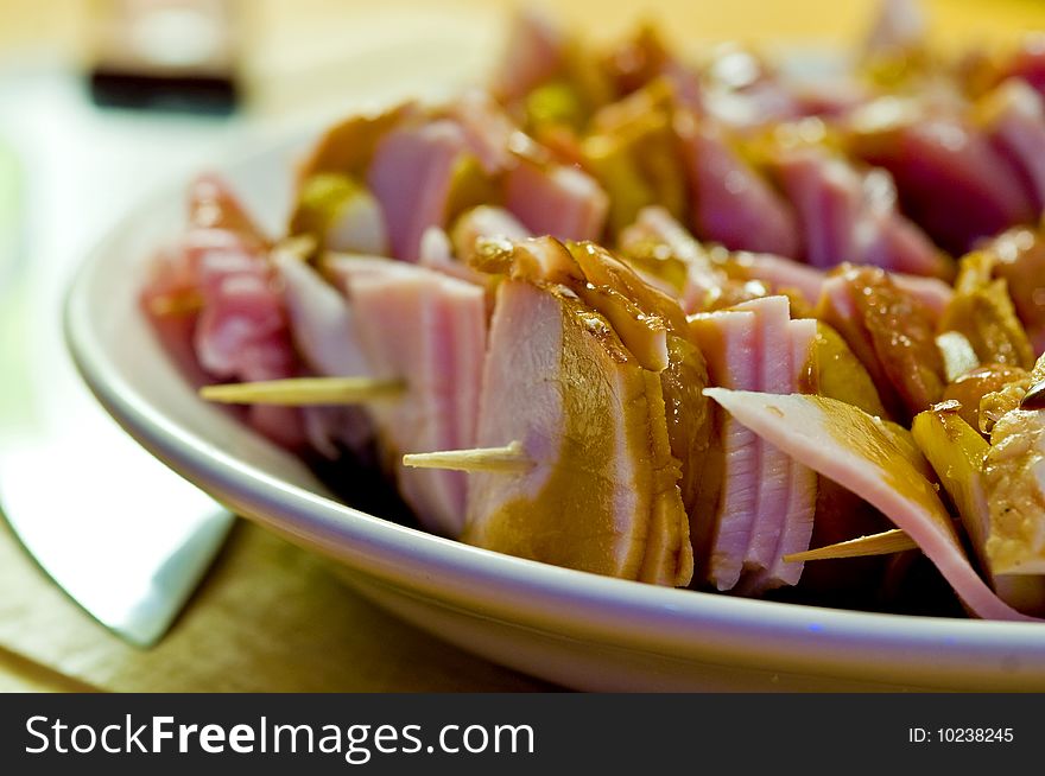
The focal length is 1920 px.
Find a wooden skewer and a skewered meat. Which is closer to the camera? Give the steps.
Wooden skewer: pixel (304, 392), depth: about 29.3 cm
Skewered meat: pixel (868, 476), depth: about 23.2 cm
Comparison: 23.2 < 29.3
Closer to the camera: skewered meat
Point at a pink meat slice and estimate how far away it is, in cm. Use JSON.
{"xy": [771, 456], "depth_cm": 24.2}
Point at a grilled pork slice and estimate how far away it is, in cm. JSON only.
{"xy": [576, 446], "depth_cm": 24.7}
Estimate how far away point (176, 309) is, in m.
0.33
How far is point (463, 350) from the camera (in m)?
0.28
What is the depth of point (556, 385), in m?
0.25
